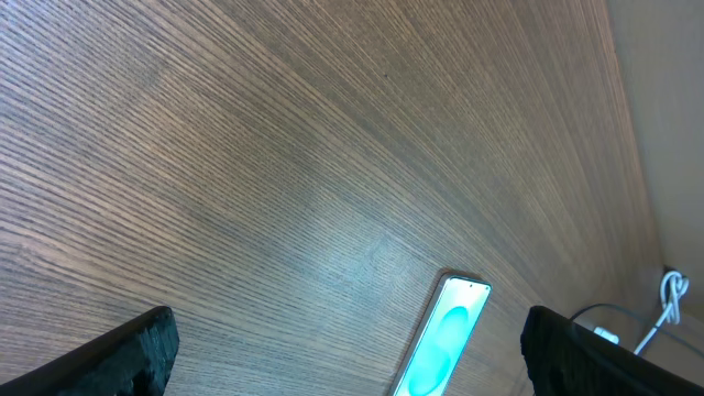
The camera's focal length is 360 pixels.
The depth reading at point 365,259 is 247 mm.
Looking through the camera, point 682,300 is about 761 mm away.
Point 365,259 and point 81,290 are 158 mm apart.
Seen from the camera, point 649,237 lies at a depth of 582 mm.
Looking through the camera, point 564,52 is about 305 mm away.
